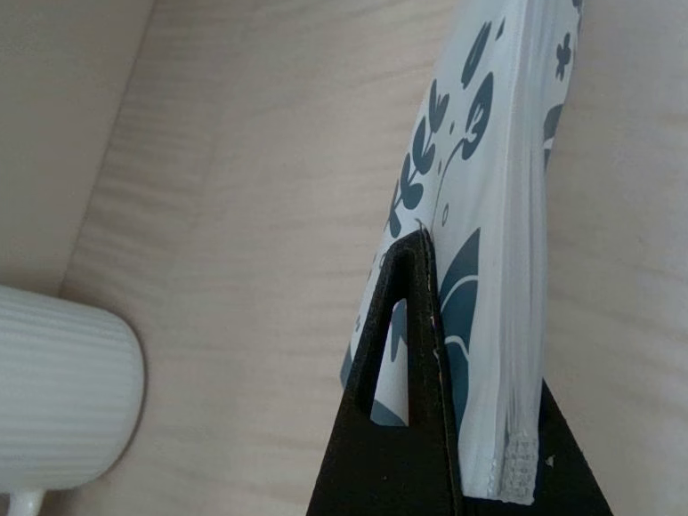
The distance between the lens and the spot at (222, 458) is 25.9 cm.
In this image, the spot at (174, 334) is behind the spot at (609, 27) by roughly 8.3 cm.
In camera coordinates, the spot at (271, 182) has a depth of 28.9 cm.
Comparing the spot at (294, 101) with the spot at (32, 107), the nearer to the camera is the spot at (294, 101).
